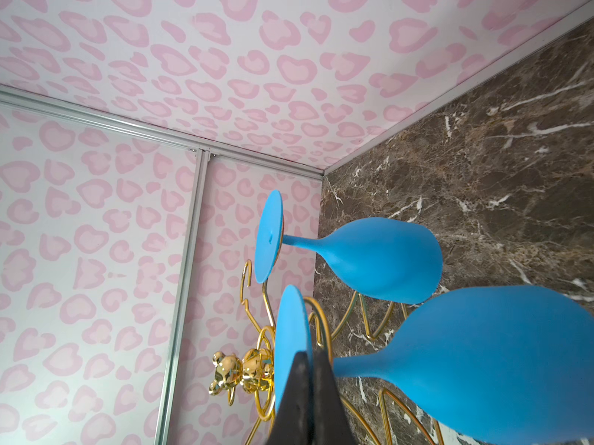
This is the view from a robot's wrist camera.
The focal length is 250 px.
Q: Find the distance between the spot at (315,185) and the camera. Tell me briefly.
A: It's about 92 centimetres away.
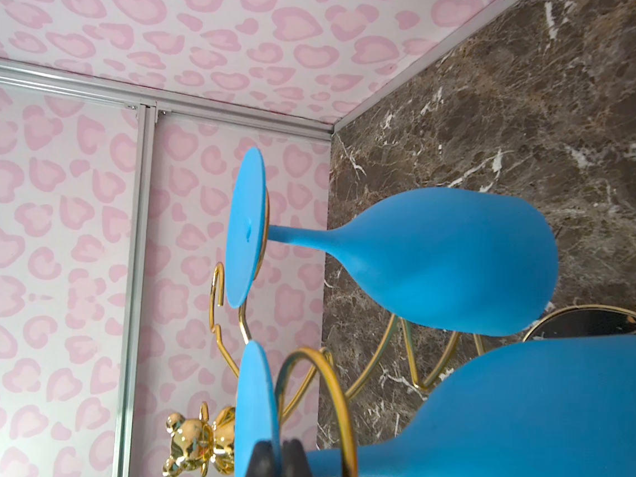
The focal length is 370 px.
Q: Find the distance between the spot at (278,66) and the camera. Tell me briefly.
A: It's about 64 centimetres away.
